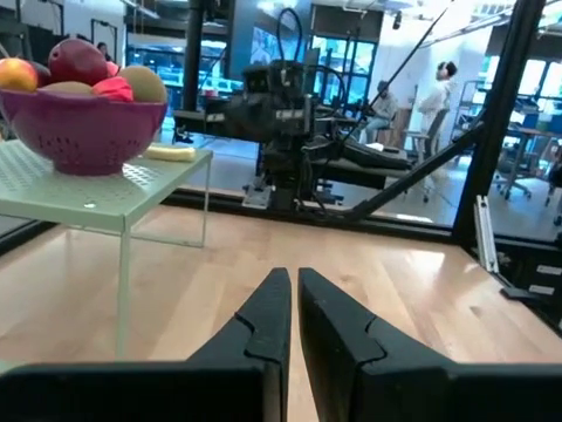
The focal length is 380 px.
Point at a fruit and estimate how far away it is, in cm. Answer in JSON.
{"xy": [77, 63], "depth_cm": 32.3}
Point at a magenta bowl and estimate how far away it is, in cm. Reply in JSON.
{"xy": [90, 133], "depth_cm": 30.6}
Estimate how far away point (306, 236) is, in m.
0.698
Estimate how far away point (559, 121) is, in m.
4.125
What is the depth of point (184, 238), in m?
0.618
